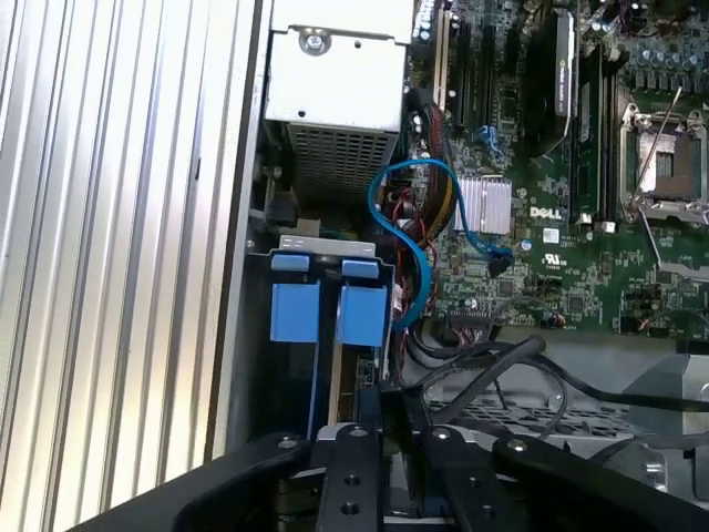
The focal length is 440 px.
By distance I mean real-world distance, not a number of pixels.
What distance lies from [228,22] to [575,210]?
327mm

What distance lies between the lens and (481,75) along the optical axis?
0.355m

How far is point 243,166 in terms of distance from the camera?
0.189 metres

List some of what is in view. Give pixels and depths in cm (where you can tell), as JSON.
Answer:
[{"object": "blue wire", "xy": [422, 266]}, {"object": "disk", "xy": [361, 317], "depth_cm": 19.8}]

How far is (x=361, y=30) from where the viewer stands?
0.202m

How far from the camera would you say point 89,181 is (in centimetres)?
34.4

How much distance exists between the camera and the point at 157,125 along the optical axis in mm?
355

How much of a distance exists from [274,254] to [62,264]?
231 mm

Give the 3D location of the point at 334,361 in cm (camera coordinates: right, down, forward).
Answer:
(-0.9, 4.2, 20.6)

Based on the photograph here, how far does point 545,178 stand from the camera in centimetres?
35.1

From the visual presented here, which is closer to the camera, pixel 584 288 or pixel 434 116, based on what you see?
pixel 434 116

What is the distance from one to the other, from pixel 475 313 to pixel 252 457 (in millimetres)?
268

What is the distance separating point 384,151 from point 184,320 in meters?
0.214

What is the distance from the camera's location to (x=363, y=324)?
0.198 m

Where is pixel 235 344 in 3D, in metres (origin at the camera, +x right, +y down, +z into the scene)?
(-0.049, 0.030, 0.183)

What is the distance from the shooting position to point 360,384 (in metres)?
0.200

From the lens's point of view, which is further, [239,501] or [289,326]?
[289,326]
